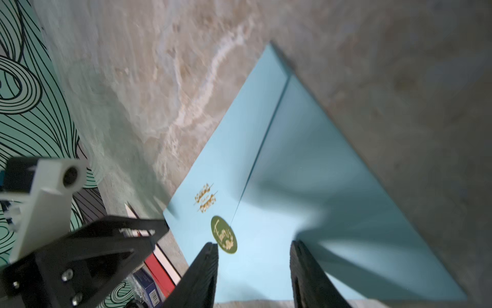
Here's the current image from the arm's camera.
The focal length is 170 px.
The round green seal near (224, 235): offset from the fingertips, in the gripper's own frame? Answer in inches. left: 0.9, down: 1.2, forward: 1.3
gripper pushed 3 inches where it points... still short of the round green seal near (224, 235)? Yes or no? no
